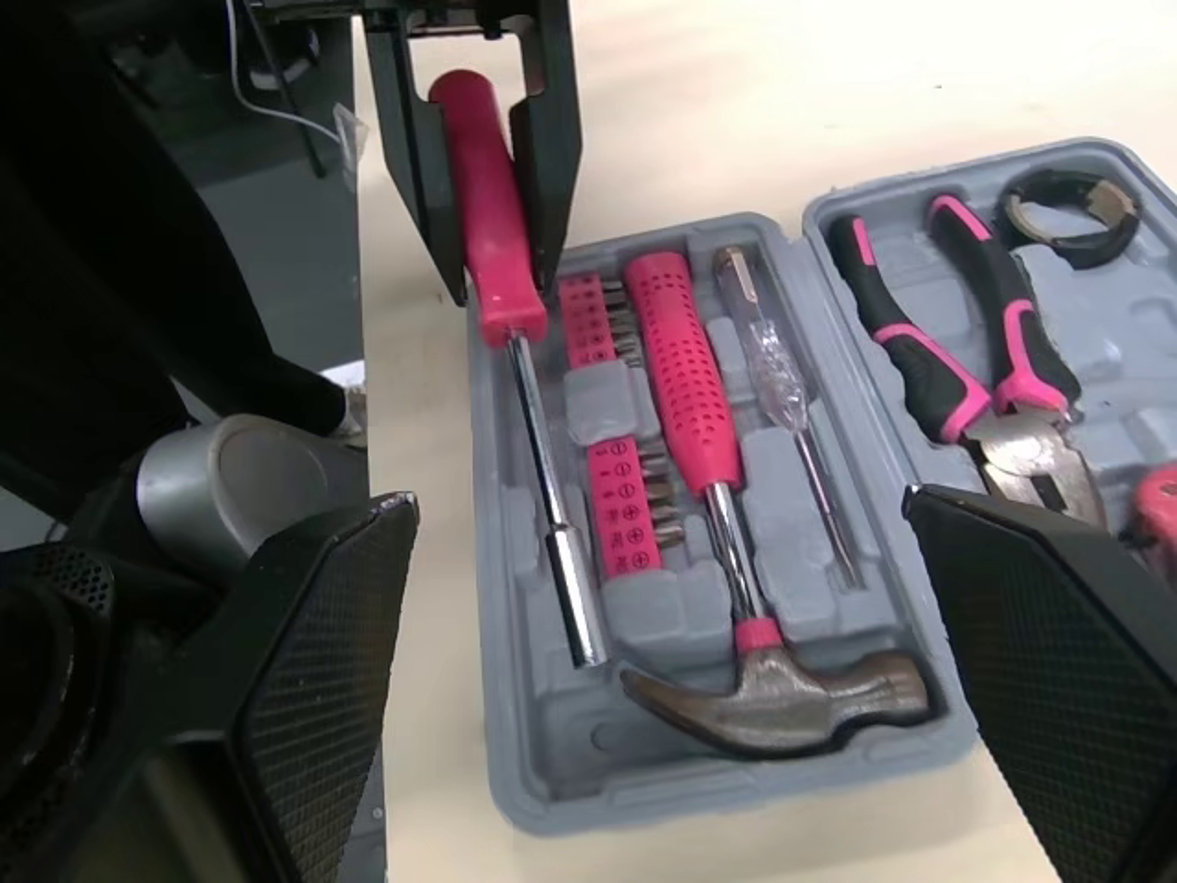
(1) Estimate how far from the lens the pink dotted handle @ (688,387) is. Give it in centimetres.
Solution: Around 23.0 cm.
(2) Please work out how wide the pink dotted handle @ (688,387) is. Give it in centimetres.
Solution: About 2.1 cm across.
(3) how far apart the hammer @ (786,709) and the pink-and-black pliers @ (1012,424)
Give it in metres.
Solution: I'd say 0.107 m.
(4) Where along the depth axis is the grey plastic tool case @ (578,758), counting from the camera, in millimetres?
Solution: It's roughly 182 mm from the lens.
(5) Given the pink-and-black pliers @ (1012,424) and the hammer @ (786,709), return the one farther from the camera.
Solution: The farther one is the pink-and-black pliers.
